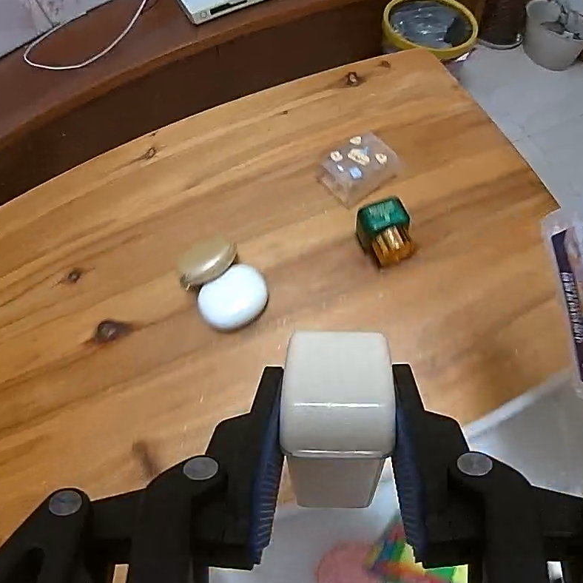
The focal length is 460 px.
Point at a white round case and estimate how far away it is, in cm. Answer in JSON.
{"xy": [234, 297], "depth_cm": 32.9}
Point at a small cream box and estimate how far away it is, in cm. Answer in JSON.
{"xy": [337, 413], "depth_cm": 9.3}
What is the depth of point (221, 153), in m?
0.416
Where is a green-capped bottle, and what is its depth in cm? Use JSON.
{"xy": [387, 232], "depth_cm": 34.3}
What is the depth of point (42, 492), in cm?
27.6
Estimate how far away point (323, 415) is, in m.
0.093
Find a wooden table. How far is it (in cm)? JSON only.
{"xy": [112, 302], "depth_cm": 35.0}
